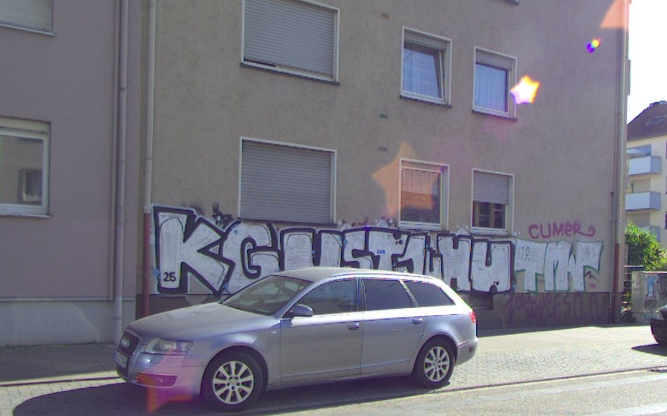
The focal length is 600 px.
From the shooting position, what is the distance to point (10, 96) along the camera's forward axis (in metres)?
9.26

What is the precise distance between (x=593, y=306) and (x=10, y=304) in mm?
14326

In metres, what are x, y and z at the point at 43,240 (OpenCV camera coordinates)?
(-4.53, 0.49, 9.34)

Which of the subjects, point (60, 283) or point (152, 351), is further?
point (60, 283)

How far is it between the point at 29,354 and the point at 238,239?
4.08m

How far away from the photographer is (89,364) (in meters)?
7.84

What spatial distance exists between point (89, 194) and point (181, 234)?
5.53ft

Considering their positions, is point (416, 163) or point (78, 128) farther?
point (416, 163)

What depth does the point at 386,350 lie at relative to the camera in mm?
7502

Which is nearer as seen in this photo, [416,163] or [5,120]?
[5,120]

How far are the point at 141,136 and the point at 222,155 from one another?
1.48 metres

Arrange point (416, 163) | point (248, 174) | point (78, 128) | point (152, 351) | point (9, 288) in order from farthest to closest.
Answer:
point (416, 163), point (248, 174), point (78, 128), point (9, 288), point (152, 351)

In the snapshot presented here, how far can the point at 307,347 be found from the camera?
673 cm

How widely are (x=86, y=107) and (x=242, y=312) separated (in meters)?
5.08

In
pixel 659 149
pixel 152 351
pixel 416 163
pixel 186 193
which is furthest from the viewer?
pixel 659 149

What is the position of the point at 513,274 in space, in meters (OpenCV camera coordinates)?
(4.42, 1.60, 14.92)

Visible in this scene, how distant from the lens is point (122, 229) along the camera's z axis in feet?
32.7

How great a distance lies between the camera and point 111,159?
993 cm

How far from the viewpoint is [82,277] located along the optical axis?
9.60 m

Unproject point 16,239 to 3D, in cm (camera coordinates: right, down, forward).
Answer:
(-486, 46, 914)

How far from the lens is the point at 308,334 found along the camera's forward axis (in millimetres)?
6747

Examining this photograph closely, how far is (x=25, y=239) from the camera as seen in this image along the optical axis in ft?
30.3

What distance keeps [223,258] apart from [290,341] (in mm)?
4595
